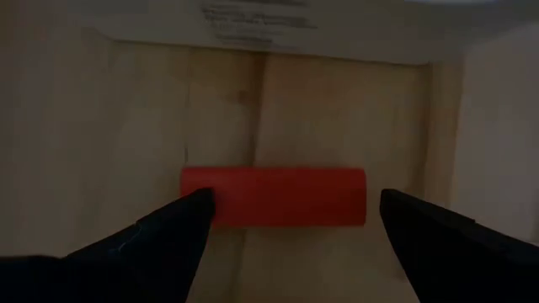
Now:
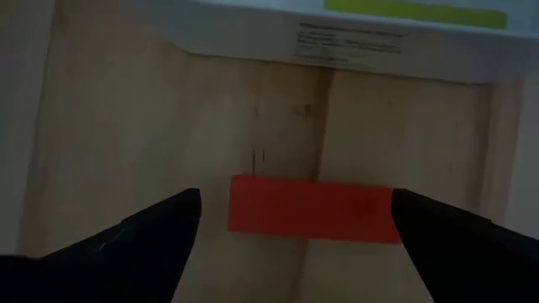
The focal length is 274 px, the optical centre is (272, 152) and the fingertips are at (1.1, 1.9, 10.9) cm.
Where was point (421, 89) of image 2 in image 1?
[361, 72]
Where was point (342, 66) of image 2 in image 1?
[271, 49]
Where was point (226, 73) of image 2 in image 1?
[154, 59]
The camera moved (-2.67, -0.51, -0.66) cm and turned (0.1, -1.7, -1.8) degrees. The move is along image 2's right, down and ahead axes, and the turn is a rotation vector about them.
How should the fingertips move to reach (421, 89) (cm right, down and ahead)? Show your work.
In image 1: (361, 72)
Lens distortion: small
Without the rotation = (361, 72) rotated by (-0.1, 1.7, 1.8) degrees = (373, 75)
Disparity in x = 373 − 421 = -48 px
Pixels from centre = 373 − 272 = 101 px
Depth = (focal length × move right − pixels from centre × move ahead) ÷ disparity = (274 × (-2.67) − 101 × (-0.66)) ÷ (-48) = (-731.58 − (-66.66)) ÷ (-48) = -664.92 ÷ (-48) = 13.9 cm
Right of the camera = (x − centre x) × depth ÷ focal length = (421 − 272) × 13.9 ÷ 274 = 7.6 cm
Down from the camera = (y − centre y) × depth ÷ focal length = (89 − 152) × 13.9 ÷ 274 = -3.2 cm
Offset = (right, down, depth) − fingertips = (7.6, -3.2, 13.9) − (1.1, 1.9, 10.9) = (6.5, -5.1, 3.0) cm
Between the fingers? no
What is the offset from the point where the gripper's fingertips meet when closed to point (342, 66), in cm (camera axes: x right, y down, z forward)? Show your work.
In image 1: (271, 49)
Lens distortion: small
Without the rotation = (271, 49) rotated by (-0.1, 1.7, 1.8) degrees = (282, 50)
Disparity in x = 282 − 342 = -60 px
Pixels from centre = 282 − 272 = 10 px
Depth = (focal length × move right − pixels from centre × move ahead) ÷ disparity = (274 × (-2.67) − 10 × (-0.66)) ÷ (-60) = (-731.58 − (-6.6)) ÷ (-60) = -724.98 ÷ (-60) = 12.1 cm
Right of the camera = (x − centre x) × depth ÷ focal length = (342 − 272) × 12.1 ÷ 274 = 3.1 cm
Down from the camera = (y − centre y) × depth ÷ focal length = (66 − 152) × 12.1 ÷ 274 = -3.8 cm
Offset = (right, down, depth) − fingertips = (3.1, -3.8, 12.1) − (1.1, 1.9, 10.9) = (2.0, -5.7, 1.2) cm
Between the fingers? no
